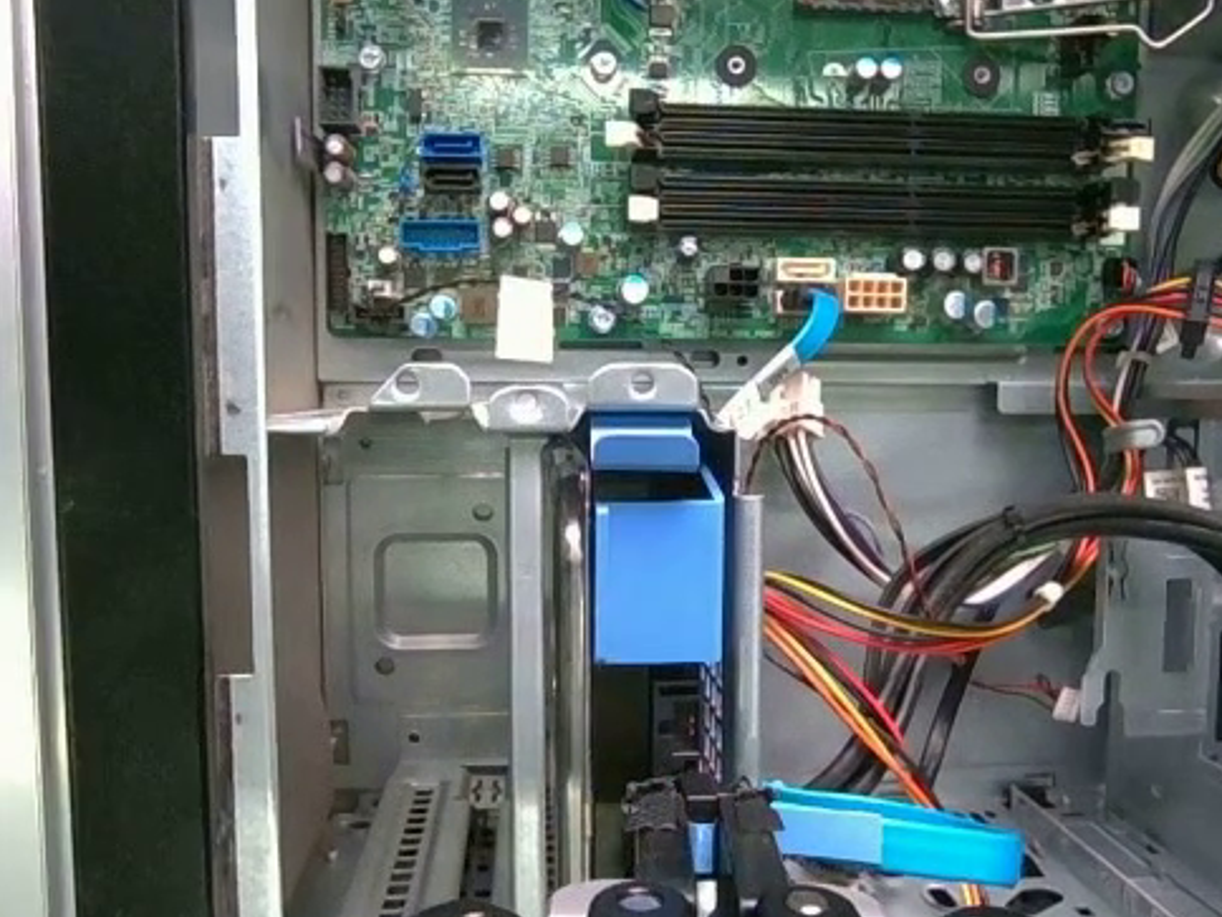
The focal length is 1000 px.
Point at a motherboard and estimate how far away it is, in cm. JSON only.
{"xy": [675, 87], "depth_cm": 29.6}
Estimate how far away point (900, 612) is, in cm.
25.2
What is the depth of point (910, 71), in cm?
30.1
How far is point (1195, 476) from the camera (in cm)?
27.6
